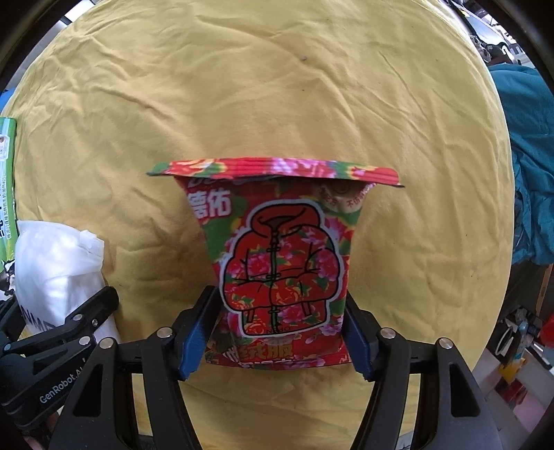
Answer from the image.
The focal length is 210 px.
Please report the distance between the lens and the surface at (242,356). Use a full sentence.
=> The picture puts the surface at (242,356) at a depth of 106 mm.
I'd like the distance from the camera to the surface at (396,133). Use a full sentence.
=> Judging by eye, the surface at (396,133) is 104 mm from the camera.
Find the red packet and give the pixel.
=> (277,263)
